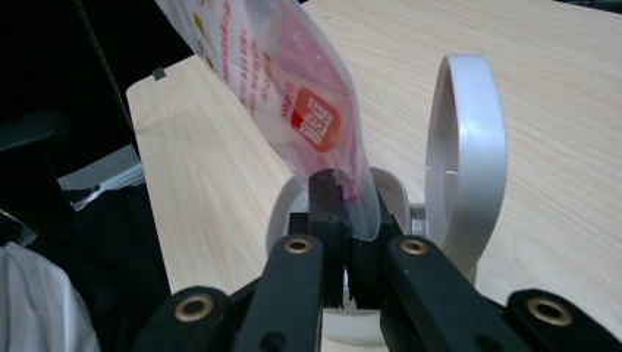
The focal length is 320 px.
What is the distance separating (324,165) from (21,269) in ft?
1.243

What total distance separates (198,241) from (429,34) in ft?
1.373

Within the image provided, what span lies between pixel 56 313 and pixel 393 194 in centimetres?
33.7

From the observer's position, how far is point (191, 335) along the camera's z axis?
0.049 meters

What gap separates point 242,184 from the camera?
35.0 centimetres

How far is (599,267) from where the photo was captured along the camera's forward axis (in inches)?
8.58

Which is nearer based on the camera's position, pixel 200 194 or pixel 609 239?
pixel 609 239

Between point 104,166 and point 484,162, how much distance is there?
1676 mm

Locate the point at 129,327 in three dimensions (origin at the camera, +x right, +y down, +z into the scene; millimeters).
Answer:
(-190, 160, 332)

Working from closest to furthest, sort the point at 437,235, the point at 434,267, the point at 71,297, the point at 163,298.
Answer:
the point at 434,267 → the point at 437,235 → the point at 71,297 → the point at 163,298

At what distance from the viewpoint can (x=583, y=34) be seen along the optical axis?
0.383 metres

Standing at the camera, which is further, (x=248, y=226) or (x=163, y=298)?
(x=163, y=298)

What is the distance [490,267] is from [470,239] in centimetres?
17.0

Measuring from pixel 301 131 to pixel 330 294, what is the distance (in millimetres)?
54

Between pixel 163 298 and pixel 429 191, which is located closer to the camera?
pixel 429 191

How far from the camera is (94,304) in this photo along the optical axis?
13.07 inches

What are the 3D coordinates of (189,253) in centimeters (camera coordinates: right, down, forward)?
(-11.6, 7.4, 30.6)

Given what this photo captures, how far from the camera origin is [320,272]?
63 mm

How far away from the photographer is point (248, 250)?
29.3 centimetres

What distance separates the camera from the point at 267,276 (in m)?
0.061

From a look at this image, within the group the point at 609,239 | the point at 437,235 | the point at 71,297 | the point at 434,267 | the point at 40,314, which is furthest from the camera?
the point at 71,297

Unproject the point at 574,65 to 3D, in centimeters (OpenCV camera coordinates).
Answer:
(29.3, -12.3, 35.1)

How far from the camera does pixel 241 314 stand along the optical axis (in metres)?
0.064
